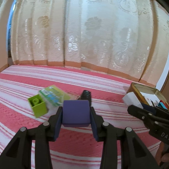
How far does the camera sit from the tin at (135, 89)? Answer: ~26.2 cm
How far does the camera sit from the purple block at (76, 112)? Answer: ~10.3 cm
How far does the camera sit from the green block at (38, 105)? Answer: ~13.2 cm
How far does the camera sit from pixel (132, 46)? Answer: ~34.8 cm
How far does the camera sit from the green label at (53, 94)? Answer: ~16.3 cm
